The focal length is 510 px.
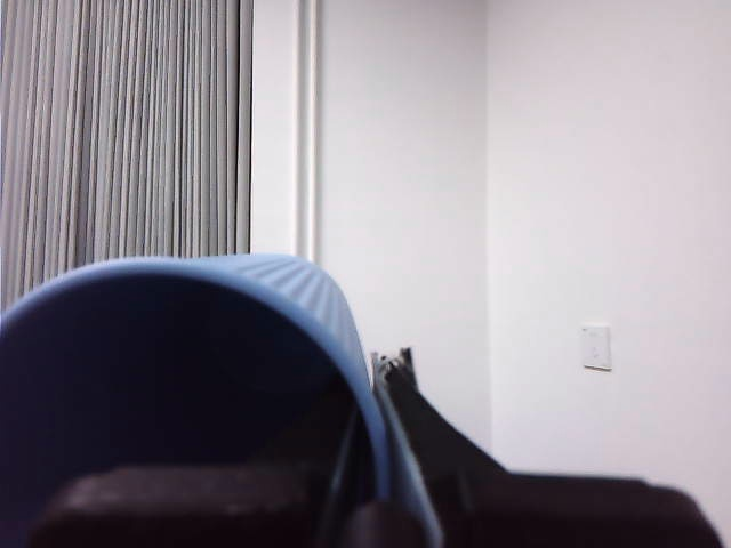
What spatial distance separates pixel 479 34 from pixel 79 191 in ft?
3.80

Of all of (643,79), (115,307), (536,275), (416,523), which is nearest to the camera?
(416,523)

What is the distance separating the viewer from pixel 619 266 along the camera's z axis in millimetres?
1053

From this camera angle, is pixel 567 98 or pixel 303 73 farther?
pixel 303 73

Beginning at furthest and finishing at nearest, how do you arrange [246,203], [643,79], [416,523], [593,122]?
[246,203] → [593,122] → [643,79] → [416,523]

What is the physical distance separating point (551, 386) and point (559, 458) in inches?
6.73

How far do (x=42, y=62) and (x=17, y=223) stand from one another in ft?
1.38

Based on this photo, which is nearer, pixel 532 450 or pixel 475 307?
pixel 532 450

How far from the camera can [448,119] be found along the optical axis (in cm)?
143.1

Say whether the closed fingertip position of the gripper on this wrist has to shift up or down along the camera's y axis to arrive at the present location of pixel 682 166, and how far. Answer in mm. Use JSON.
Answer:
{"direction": "up", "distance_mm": 220}

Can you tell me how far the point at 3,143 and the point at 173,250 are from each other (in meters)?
0.50

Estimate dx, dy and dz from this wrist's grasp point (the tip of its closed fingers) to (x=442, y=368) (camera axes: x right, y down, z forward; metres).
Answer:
(0.190, 0.241, 1.325)

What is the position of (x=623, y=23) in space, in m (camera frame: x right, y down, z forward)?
(0.500, -0.502, 1.040)

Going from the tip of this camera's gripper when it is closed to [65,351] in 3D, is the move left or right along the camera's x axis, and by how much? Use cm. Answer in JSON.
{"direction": "left", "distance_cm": 7.2}

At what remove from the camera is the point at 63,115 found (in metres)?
1.33

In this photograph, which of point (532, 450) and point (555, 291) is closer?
point (555, 291)

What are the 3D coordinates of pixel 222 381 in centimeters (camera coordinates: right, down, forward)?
(-5.5, 4.0, 18.6)

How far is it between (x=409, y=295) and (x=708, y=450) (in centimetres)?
75.5

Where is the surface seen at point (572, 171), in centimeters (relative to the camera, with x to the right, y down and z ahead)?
(44.6, -22.7, 116.3)

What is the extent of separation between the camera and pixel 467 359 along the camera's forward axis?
57.36 inches

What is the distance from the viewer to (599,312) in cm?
111.1

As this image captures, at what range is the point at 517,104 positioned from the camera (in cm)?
134.5

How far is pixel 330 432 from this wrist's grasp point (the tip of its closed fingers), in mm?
32

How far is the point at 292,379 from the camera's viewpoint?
0.655ft

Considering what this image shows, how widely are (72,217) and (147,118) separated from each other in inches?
12.83

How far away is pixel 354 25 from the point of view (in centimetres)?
139.0

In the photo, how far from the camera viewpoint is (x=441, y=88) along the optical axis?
143.2cm
